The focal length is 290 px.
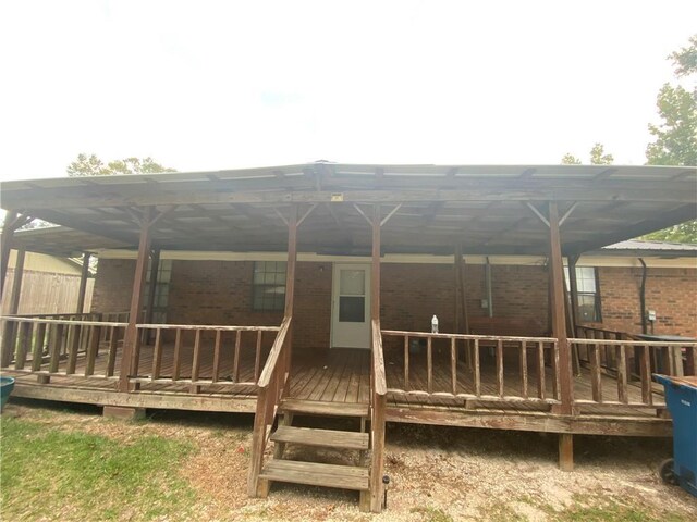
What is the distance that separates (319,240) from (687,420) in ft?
19.1

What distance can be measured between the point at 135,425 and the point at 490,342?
5.44 metres

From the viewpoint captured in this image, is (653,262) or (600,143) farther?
(600,143)

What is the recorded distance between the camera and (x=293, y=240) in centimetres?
373

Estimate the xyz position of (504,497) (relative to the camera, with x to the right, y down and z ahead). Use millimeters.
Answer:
(1440, 2183, 2711)

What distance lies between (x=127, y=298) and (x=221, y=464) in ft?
21.3

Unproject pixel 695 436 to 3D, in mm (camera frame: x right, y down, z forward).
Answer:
(3167, 1606, 2686)

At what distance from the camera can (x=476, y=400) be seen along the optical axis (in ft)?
11.0

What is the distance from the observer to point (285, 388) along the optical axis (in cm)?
350

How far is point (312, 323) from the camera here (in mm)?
7125

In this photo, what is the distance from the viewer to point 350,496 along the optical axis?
101 inches

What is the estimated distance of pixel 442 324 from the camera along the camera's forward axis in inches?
275

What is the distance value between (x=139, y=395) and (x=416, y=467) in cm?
348

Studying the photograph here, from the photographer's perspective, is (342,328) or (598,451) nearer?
(598,451)

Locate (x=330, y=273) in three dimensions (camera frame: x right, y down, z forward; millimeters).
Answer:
(-440, 307, 7203)

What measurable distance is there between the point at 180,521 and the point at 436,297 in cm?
600

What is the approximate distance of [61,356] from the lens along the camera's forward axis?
18.2 feet

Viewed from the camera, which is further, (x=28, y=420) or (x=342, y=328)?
(x=342, y=328)

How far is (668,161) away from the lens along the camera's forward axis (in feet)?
39.4

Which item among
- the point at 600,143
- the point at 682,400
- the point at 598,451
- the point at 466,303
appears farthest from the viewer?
the point at 600,143

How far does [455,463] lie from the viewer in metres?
3.24

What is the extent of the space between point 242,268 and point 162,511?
219 inches

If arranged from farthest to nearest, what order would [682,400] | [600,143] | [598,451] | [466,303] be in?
[600,143]
[466,303]
[598,451]
[682,400]
